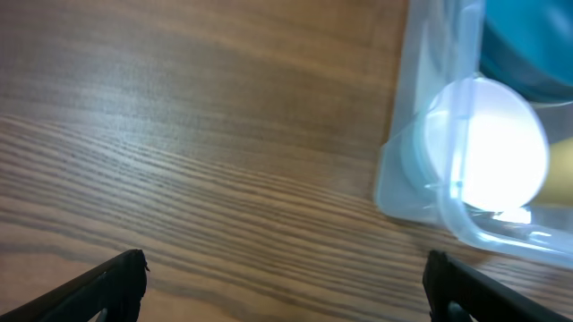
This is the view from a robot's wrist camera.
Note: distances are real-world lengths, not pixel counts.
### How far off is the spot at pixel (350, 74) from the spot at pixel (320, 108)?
About 5.4 cm

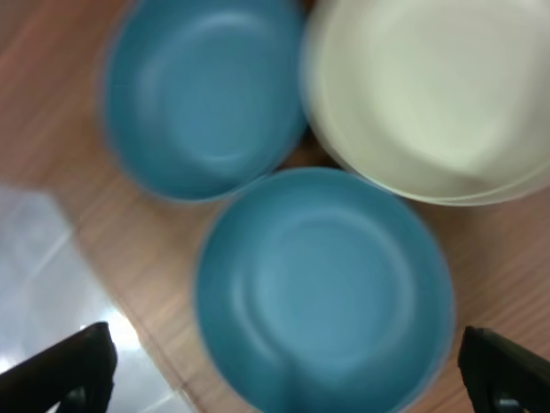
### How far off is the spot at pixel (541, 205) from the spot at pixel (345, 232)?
About 15.0 cm

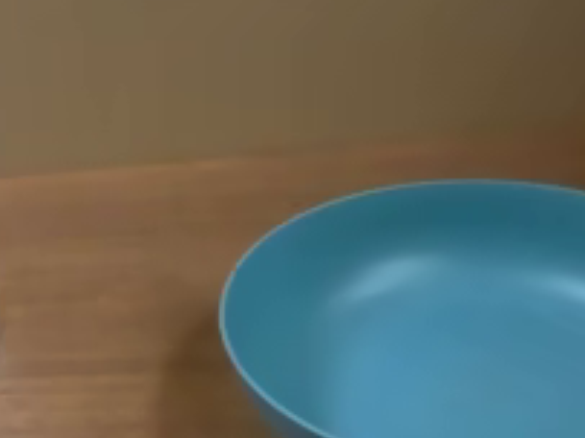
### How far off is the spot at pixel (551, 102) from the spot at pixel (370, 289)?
About 24.6 cm

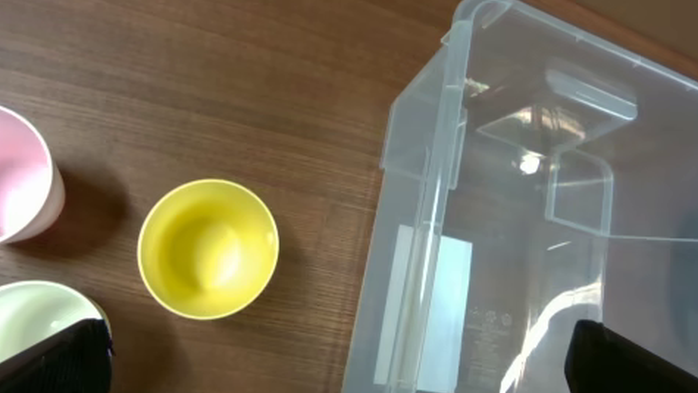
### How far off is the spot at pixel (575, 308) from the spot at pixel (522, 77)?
About 22.3 cm

